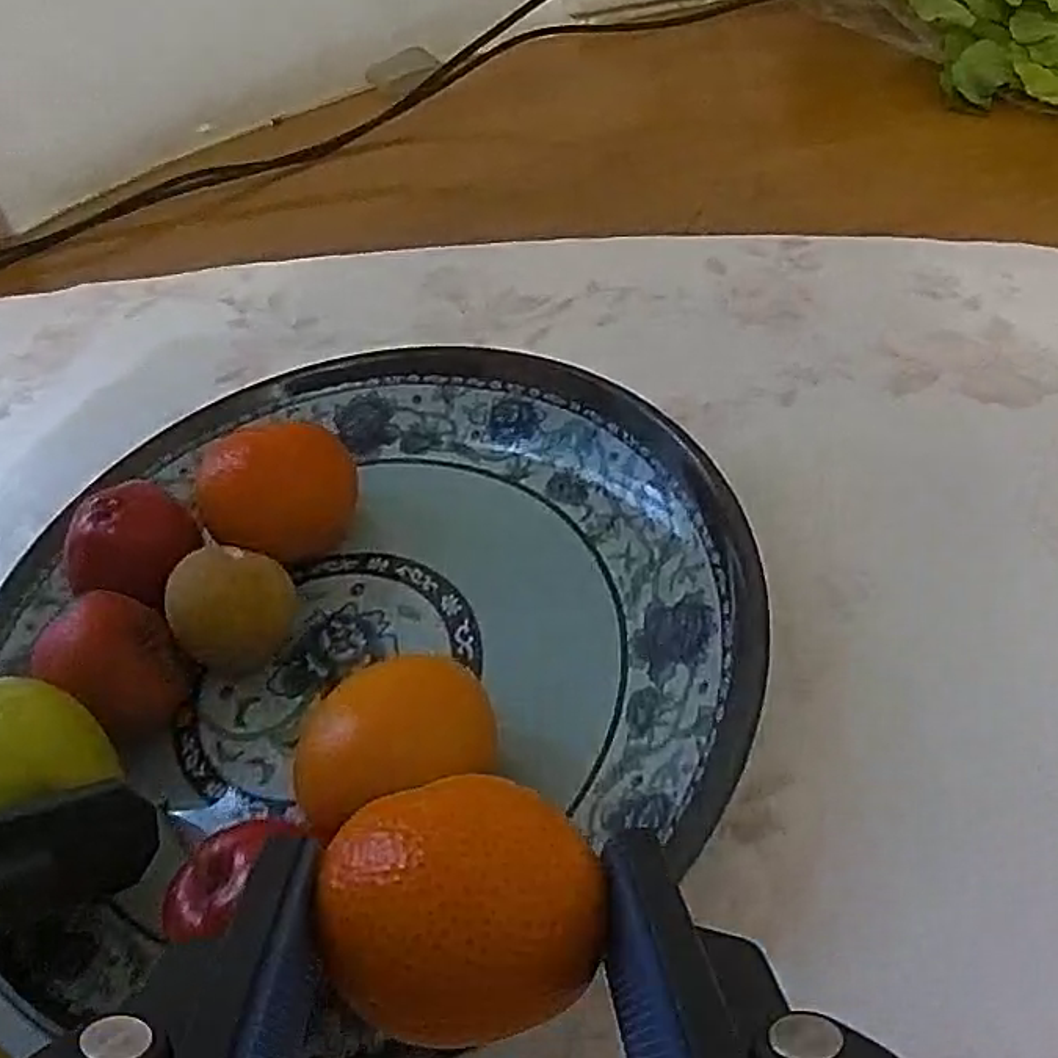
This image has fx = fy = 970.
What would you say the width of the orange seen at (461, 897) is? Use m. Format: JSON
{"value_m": 0.034}
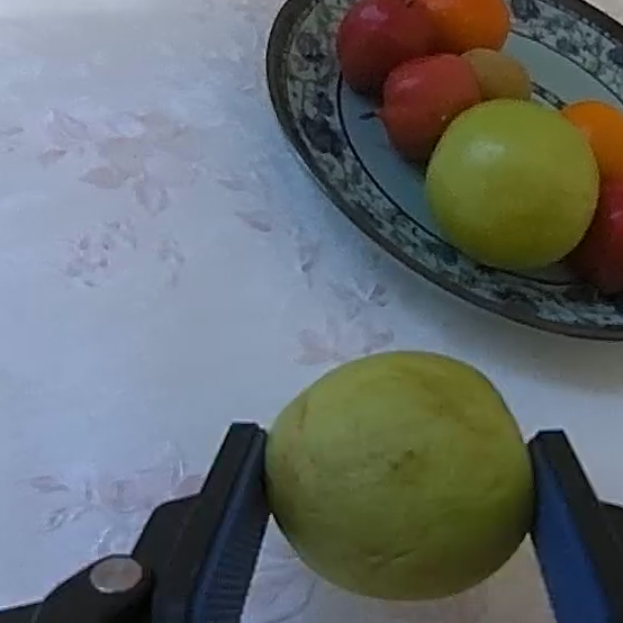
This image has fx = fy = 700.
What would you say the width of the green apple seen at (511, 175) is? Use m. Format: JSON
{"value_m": 0.044}
